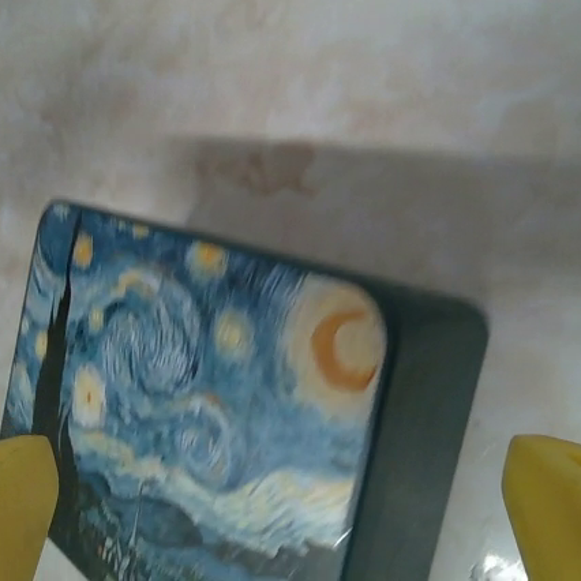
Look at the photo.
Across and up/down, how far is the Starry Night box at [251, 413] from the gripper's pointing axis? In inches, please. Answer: 0.3 inches left / 1.2 inches down
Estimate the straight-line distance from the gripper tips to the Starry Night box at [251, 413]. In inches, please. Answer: 2.2 inches
